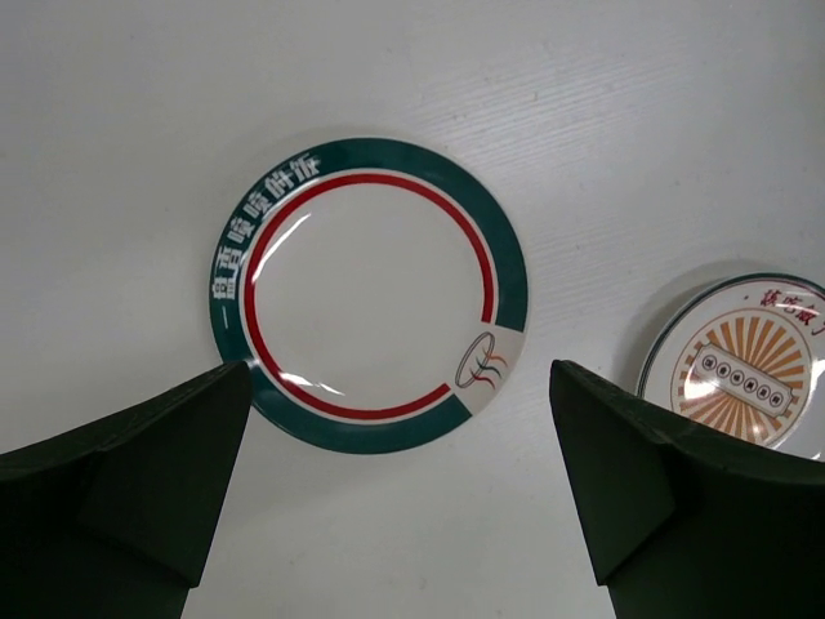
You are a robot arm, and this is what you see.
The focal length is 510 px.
Operator: Please determine whether the ringed-rim plate at column 366, row 294 exceeds 300 mm in straight-line distance from the gripper's fingertips.
Robot: no
Operator: Horizontally in the photo, is the path from the ringed-rim plate at column 366, row 294 to the sunburst plate at column 754, row 368 to the right or to the left?
Robot: right
